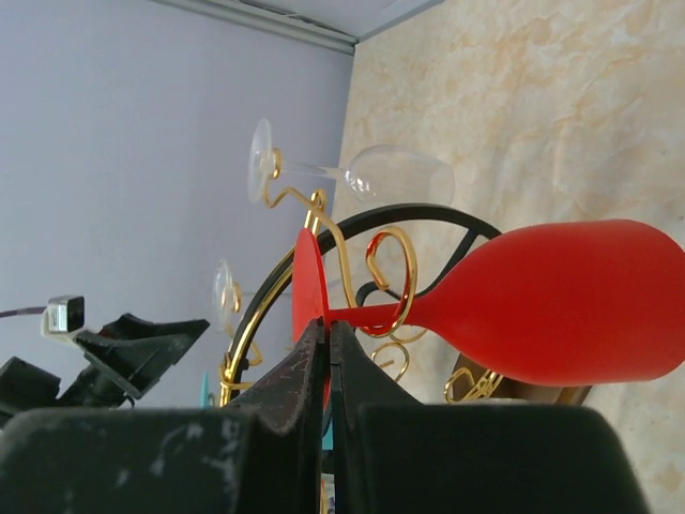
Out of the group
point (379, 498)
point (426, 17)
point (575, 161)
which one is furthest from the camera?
point (426, 17)

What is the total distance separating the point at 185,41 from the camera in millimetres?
753

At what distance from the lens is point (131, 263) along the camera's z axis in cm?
80.9

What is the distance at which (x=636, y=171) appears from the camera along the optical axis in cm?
32.4

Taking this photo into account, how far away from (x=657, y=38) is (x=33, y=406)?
700 millimetres

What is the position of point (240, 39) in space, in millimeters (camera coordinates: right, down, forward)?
(-193, -418, 786)

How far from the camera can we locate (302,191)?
904 mm

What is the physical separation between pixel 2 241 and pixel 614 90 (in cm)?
89.9

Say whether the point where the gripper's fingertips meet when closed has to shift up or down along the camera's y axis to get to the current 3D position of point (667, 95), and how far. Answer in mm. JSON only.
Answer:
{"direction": "up", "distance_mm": 142}

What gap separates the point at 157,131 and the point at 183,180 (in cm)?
9.9

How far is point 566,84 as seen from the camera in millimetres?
383

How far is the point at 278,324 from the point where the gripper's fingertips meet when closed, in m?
0.836

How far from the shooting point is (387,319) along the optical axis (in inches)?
6.22

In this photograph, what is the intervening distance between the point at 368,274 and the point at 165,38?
554mm

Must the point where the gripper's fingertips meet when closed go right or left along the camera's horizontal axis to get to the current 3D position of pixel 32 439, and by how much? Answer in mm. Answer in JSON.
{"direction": "left", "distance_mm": 20}

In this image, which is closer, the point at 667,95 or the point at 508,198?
the point at 667,95

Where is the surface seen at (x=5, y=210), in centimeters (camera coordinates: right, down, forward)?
(-57.4, -8.6, 70.6)

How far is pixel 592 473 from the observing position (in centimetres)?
3.1

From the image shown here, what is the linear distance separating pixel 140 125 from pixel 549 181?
692 mm

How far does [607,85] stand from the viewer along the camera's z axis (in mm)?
349

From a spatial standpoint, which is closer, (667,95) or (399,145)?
(667,95)

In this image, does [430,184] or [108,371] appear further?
[108,371]

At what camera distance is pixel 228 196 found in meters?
0.848

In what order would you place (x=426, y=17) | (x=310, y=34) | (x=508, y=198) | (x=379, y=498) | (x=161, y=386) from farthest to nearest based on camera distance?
(x=161, y=386)
(x=310, y=34)
(x=426, y=17)
(x=508, y=198)
(x=379, y=498)

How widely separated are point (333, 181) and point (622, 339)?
796mm

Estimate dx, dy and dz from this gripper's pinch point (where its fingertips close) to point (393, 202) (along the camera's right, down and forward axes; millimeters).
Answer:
(52, -75, 250)

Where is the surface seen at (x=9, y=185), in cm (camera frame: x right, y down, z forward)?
(-56.3, -12.6, 70.0)
